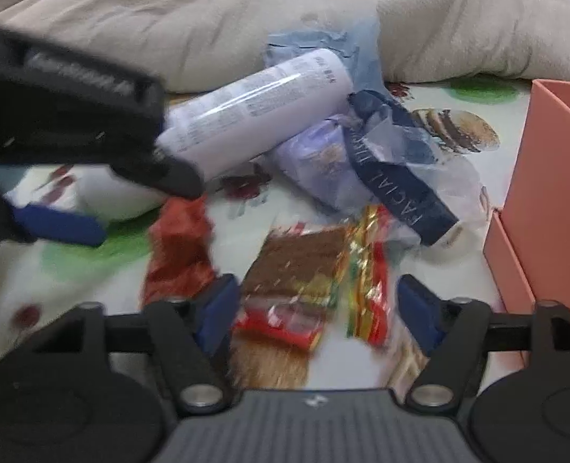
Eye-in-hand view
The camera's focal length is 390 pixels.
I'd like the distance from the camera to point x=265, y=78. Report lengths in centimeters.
Looks like 28.1 centimeters.
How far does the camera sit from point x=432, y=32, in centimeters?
That's 41.5 centimeters.
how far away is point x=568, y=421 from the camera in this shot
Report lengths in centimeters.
I'd estimate 4.3 centimeters.
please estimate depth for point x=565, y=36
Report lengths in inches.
Approximately 15.1 inches.
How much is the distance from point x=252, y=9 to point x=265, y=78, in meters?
~0.206 meters
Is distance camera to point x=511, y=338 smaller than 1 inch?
No.
